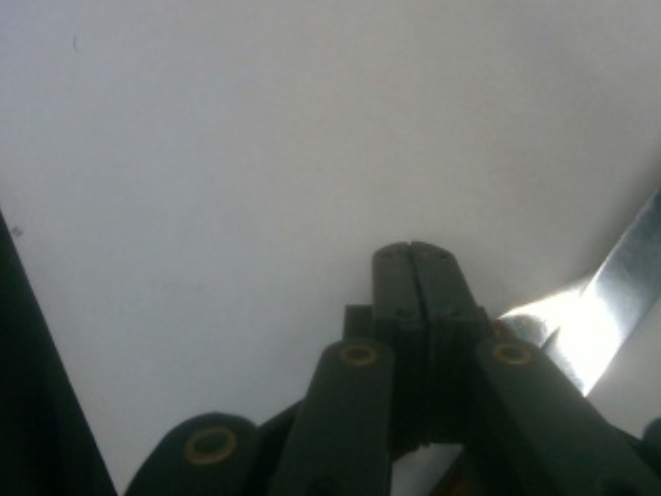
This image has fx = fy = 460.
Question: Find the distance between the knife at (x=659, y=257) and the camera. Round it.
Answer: 0.10 metres.

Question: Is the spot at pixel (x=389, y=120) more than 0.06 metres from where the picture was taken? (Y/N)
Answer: Y.

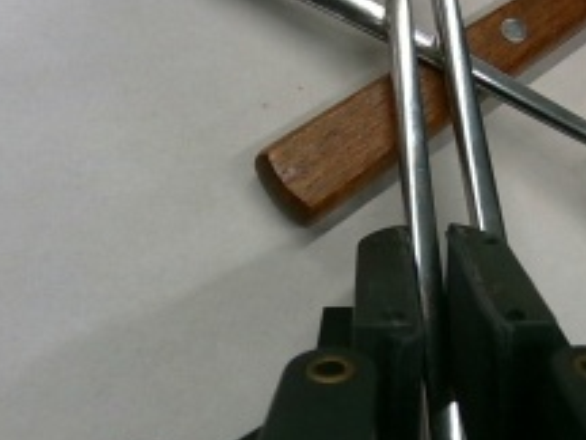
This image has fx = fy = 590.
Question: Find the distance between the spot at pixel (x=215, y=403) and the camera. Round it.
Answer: 0.10 metres.

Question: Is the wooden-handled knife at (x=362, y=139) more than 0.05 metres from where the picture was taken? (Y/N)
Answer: Y.

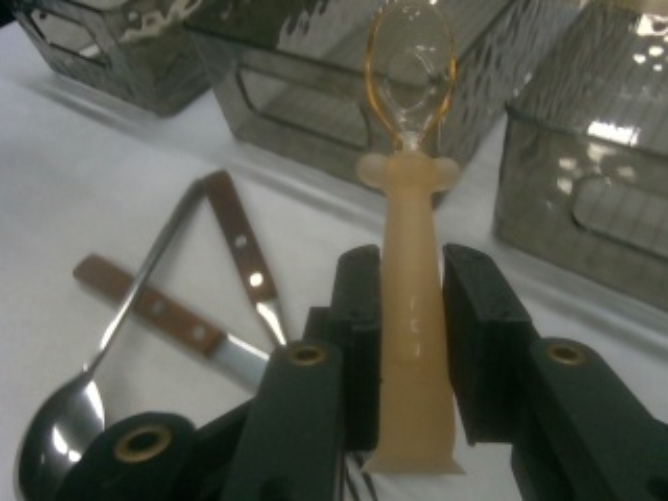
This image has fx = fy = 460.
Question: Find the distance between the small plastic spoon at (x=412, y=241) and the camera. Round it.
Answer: 0.09 metres.

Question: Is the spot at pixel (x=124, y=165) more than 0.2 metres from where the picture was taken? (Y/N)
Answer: Y.

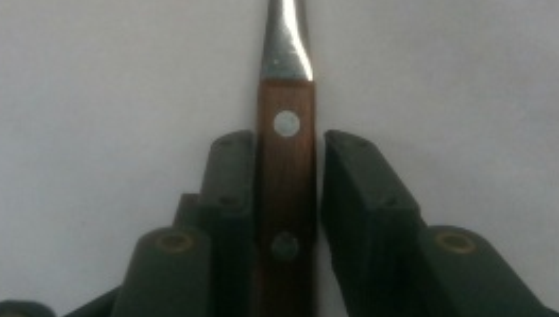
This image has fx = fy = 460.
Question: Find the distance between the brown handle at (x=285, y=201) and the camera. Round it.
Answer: 0.09 metres.

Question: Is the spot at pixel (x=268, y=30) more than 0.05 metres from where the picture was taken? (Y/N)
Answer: Y.

